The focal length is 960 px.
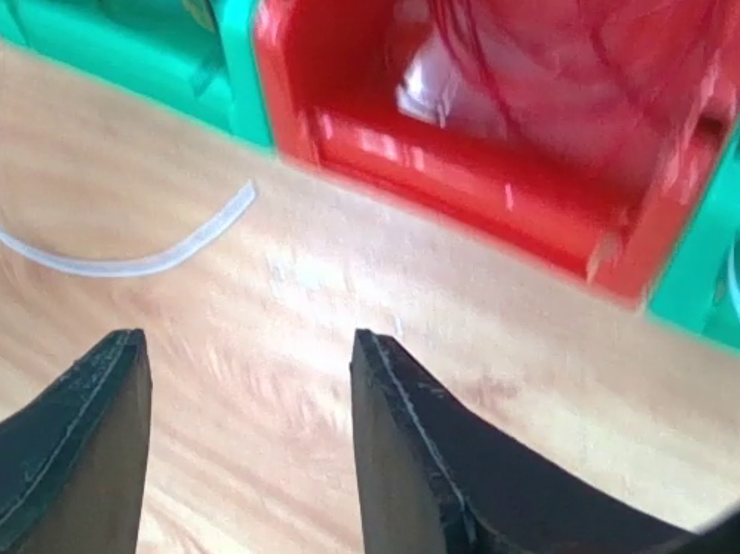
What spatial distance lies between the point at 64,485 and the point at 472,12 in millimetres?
258

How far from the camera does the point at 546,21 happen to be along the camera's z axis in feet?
1.005

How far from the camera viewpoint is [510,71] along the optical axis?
312mm

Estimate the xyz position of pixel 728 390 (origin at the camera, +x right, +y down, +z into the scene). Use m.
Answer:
(0.109, 0.035, 0.311)

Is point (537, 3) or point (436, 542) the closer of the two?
point (436, 542)

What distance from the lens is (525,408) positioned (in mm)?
333

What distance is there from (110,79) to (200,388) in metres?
0.125

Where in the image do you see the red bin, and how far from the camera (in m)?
(472, 171), 0.280 m

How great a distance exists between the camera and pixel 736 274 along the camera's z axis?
261 mm

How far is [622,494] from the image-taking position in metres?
0.328

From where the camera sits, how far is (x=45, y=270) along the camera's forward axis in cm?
38.9

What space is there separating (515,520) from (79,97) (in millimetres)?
332

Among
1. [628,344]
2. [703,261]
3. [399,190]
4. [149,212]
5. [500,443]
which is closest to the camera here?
[500,443]

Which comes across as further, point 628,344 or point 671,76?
point 628,344

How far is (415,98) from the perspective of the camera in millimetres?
324

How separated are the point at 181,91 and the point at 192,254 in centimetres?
7.6

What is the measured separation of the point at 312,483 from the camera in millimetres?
364

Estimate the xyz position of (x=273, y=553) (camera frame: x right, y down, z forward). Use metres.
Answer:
(-0.039, 0.108, 0.375)
